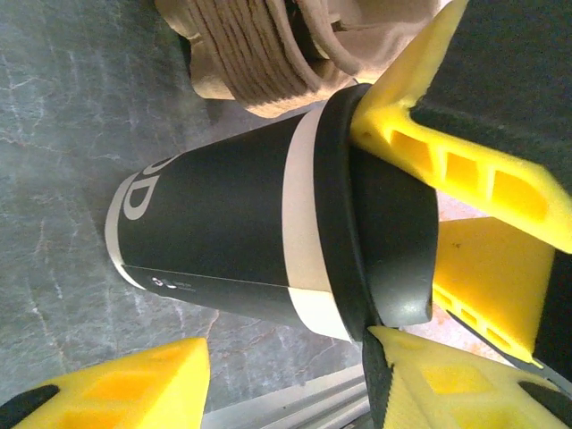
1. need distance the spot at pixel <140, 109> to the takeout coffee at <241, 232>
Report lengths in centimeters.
~11 centimeters
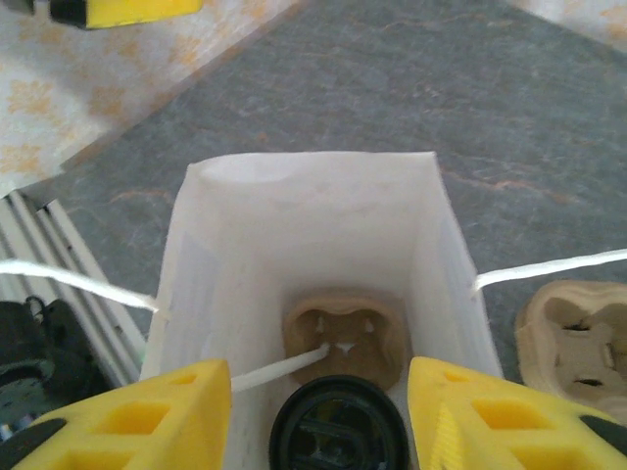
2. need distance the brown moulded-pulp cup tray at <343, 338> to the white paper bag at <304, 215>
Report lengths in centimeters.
~20 centimeters
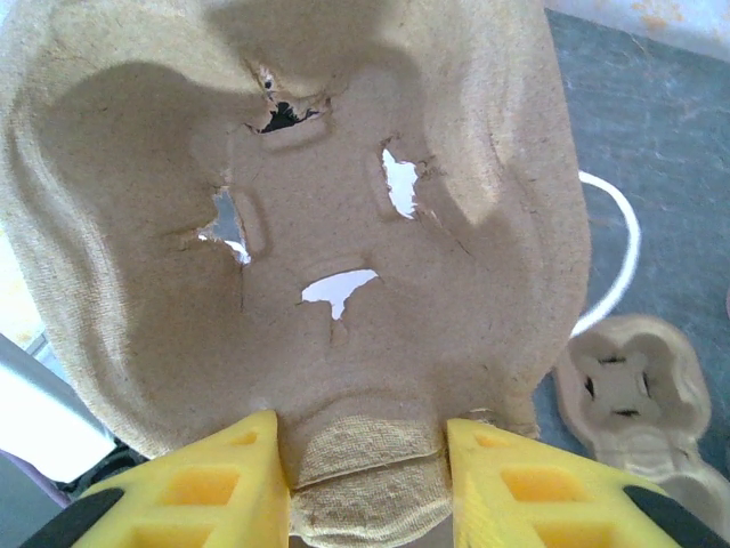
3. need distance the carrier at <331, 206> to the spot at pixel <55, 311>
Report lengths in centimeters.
~7 centimeters
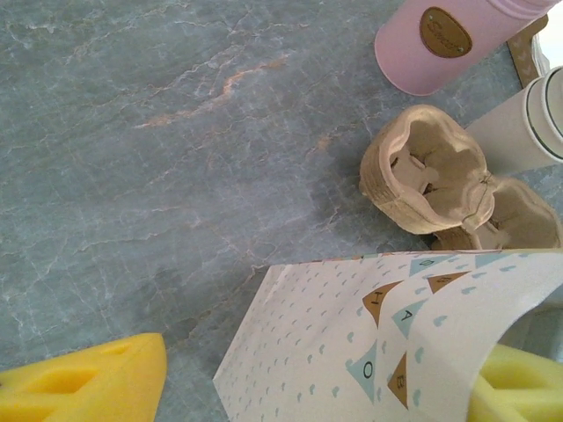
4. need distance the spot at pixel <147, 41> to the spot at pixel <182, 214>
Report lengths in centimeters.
~17 centimeters
